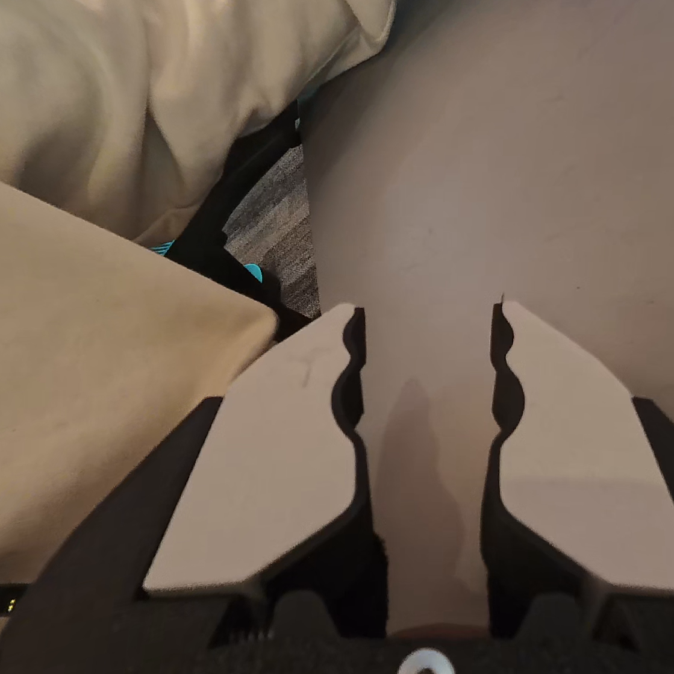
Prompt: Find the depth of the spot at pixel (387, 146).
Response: It's about 29.6 cm away.

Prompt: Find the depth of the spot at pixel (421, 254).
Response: It's about 22.9 cm away.

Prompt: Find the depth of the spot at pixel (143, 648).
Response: It's about 6.0 cm away.

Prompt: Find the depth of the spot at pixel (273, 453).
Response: It's about 8.3 cm away.

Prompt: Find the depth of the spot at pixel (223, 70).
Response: It's about 33.9 cm away.

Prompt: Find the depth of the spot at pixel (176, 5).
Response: It's about 33.7 cm away.

